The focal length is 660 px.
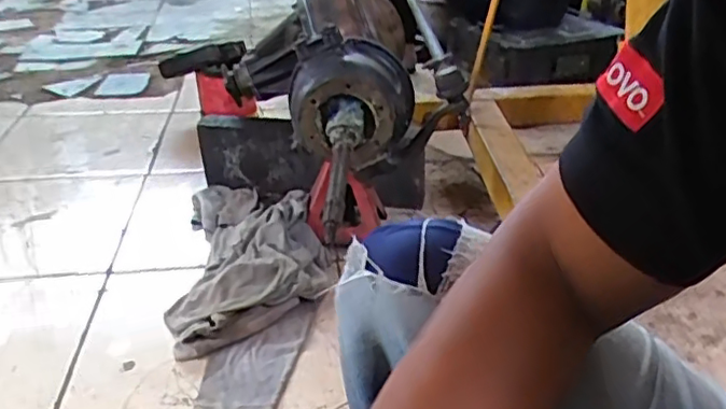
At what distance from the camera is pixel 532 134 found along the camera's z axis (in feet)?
4.78

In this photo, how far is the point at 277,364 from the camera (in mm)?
932

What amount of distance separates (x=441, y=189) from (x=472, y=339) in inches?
39.34

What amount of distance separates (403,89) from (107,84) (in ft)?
3.58

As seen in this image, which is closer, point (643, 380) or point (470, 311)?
point (470, 311)

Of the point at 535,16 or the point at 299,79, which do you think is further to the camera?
the point at 535,16

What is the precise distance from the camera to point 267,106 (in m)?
1.40

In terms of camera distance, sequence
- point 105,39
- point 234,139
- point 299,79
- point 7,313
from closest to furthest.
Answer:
point 299,79 → point 7,313 → point 234,139 → point 105,39

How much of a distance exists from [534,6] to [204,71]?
700mm

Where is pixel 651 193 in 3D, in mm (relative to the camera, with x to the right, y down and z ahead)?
(122, -5, 282)

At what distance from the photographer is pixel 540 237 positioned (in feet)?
1.10

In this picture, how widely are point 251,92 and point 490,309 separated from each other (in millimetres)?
982

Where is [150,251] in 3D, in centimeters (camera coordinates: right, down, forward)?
(-40.0, 8.8, 124.9)

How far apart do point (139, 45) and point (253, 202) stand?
823 millimetres

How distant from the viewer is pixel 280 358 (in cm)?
94.1

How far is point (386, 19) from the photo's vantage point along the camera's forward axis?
3.489 feet

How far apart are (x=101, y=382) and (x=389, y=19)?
69.3cm

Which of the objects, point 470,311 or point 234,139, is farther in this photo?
point 234,139

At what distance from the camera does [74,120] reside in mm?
1626

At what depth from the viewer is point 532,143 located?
4.832 feet

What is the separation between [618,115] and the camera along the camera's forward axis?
0.29m

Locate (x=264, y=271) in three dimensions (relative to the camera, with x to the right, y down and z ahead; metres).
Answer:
(-0.153, 0.104, 1.030)

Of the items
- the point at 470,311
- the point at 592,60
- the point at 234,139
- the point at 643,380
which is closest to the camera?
the point at 470,311
